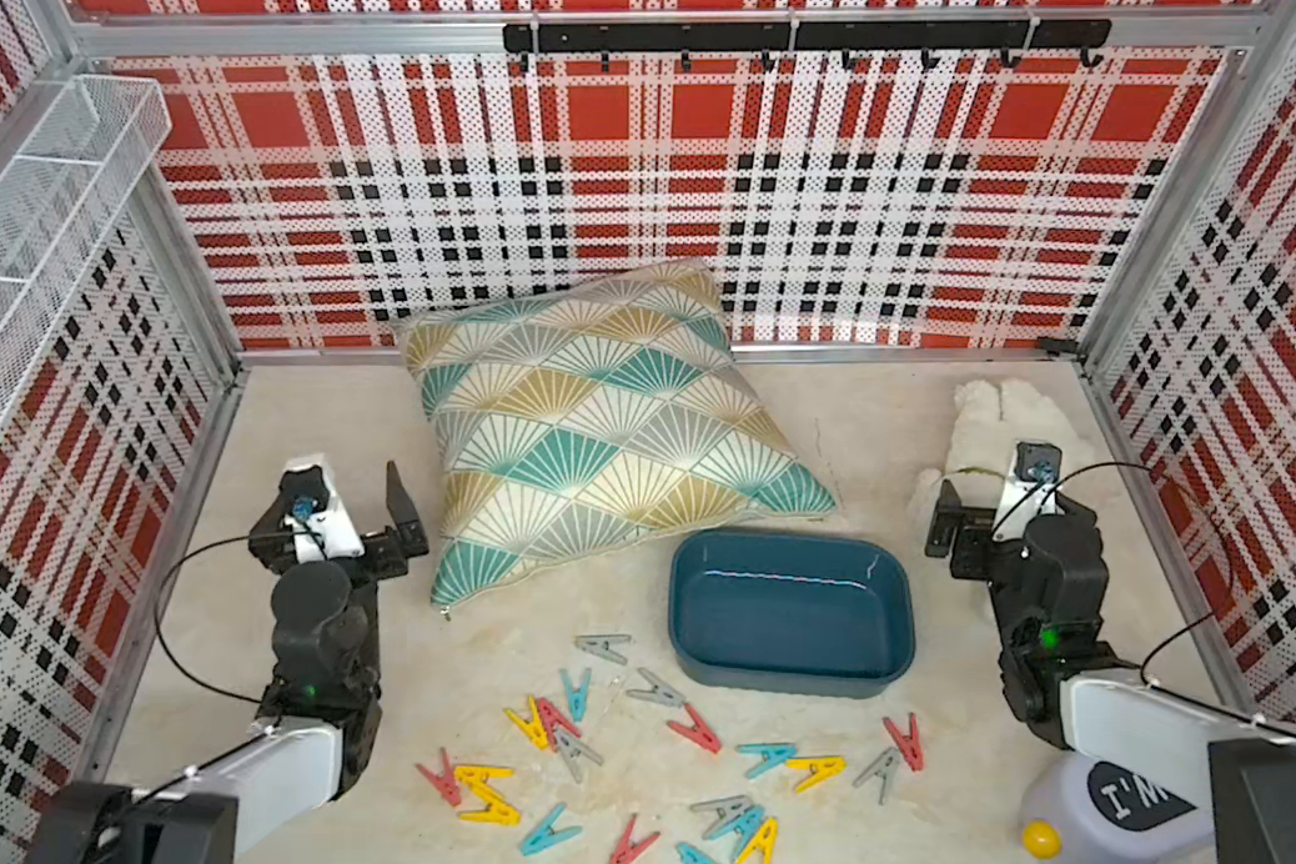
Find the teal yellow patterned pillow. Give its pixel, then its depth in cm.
(586, 418), 95.9 cm
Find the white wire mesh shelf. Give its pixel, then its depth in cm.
(1, 287), 76.6 cm
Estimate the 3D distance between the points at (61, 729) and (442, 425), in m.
0.487
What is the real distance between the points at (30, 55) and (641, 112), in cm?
60.8
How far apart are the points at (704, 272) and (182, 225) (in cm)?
65.2
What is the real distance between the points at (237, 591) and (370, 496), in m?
0.179
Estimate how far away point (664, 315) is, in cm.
106.4
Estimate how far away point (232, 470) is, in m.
1.131
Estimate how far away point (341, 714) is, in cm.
67.4
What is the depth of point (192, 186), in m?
1.080
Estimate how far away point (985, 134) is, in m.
1.043
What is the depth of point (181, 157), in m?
1.052
